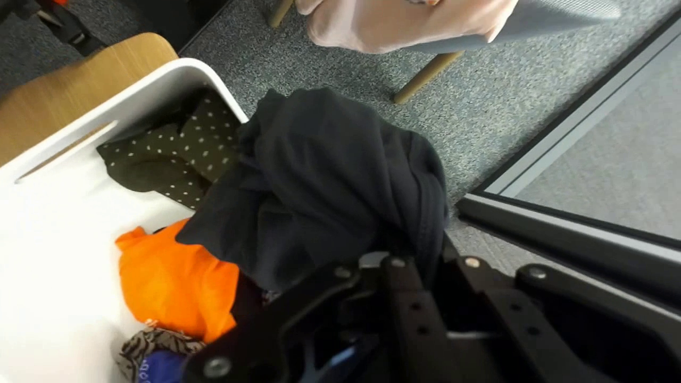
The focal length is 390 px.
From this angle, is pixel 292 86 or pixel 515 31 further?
pixel 292 86

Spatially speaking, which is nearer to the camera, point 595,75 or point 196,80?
point 196,80

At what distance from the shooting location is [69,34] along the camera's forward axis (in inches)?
15.05

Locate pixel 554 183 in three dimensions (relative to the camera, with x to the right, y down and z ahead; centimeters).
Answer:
(73.8, -3.7, 135.7)

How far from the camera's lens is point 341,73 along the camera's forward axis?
1153mm

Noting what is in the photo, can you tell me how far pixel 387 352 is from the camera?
0.09 meters

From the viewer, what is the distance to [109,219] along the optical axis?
0.46 m

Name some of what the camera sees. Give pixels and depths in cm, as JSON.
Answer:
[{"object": "black clothing", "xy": [329, 170], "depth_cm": 14.3}]

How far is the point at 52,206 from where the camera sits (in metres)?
0.45

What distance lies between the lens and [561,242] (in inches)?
32.40

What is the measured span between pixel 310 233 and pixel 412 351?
2.95 inches

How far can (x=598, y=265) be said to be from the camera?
71.3cm

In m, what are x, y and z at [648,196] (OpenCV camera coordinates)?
(1.142, 0.008, 1.456)

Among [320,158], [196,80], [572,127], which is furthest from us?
[572,127]

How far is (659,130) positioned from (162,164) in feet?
5.54

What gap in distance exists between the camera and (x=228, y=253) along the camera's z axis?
19.8 cm

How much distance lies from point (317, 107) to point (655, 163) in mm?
1740

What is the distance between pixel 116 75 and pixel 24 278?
0.772 feet
